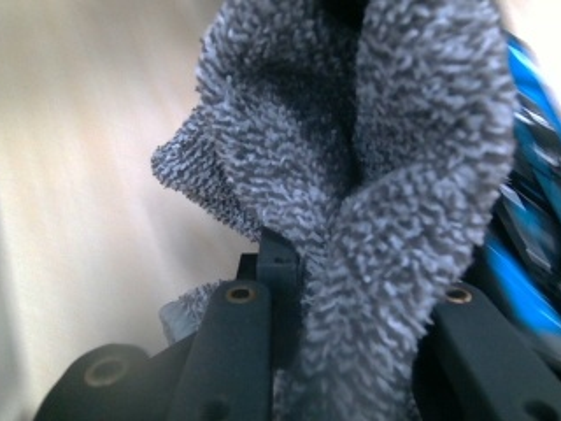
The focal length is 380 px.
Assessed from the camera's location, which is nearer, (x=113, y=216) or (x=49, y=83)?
(x=113, y=216)

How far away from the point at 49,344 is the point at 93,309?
19mm

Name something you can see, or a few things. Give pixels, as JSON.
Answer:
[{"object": "grey cloth", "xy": [367, 158]}]

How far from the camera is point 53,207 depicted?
0.161 metres

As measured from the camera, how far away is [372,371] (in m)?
0.065

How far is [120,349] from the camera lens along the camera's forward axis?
0.205 ft

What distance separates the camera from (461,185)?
6.4cm

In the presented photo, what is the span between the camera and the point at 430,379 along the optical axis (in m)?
0.067

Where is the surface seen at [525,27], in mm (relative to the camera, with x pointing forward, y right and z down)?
(196, 129, -97)

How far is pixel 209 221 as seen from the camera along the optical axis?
0.158 meters

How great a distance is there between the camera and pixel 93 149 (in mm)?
171

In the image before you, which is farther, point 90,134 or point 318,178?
point 90,134

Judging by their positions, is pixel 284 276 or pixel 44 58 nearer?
pixel 284 276

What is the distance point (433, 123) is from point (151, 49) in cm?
17.0

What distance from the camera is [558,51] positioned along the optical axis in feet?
0.623

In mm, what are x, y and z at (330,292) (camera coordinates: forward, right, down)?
(71, 9, 15)

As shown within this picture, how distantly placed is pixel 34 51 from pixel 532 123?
0.749 ft
